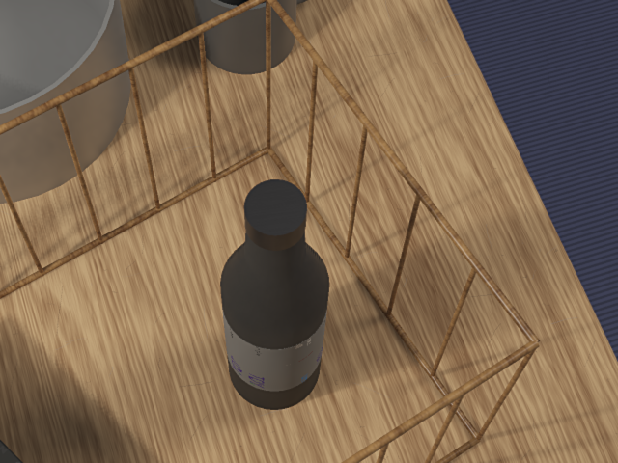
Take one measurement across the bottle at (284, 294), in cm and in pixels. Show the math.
True size ≈ 5.7 cm
Opposite edges: (221, 294), (327, 294)
Apparent size = 327 − 221 = 106 px
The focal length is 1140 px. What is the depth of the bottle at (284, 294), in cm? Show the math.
Depth = focal length × true size ÷ apparent size = 1140 × 5.7 ÷ 106 = 61.3 cm
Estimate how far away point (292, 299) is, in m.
0.595
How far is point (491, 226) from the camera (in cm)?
79.9
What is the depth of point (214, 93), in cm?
83.9
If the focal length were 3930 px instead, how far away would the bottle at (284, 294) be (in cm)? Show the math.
Depth = focal length × true size ÷ apparent size = 3930 × 5.7 ÷ 106 = 211.3 cm
